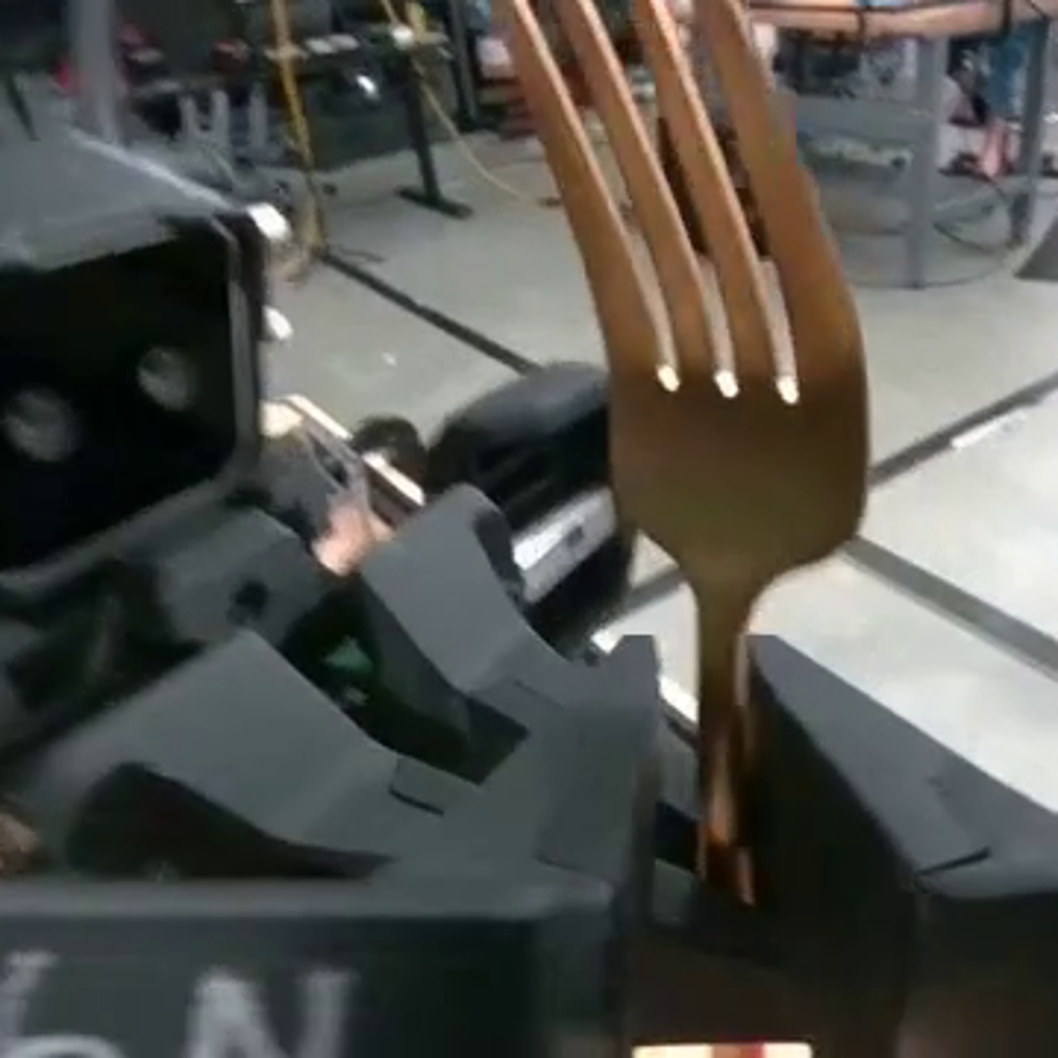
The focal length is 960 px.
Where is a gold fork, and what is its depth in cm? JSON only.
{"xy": [706, 442], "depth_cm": 8.9}
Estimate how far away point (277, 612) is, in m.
0.141
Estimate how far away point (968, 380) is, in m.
2.833
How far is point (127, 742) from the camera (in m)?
0.101
